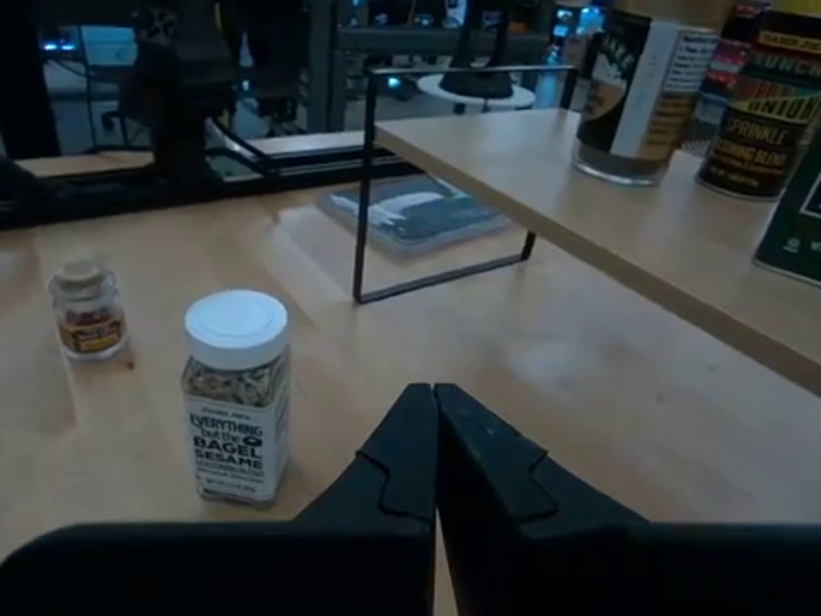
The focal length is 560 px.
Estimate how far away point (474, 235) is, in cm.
59.3
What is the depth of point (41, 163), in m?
0.632
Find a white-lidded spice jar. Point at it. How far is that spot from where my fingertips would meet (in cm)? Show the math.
Where the fingertips would meet: at (434, 404), depth ≈ 10.9 cm
White-lidded spice jar: at (236, 319), depth ≈ 24.6 cm
Forward = object depth - fingertip depth = 24.6 - 10.9 = 13.7 cm
Right of the fingertips ≈ -7.4 cm
Down from the fingertips ≈ -1.4 cm
Distance = √(forward² + right² + down²) = √(13.7² + (-7.4)² + (-1.4)²) = 15.6 cm
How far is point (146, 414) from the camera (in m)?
0.338
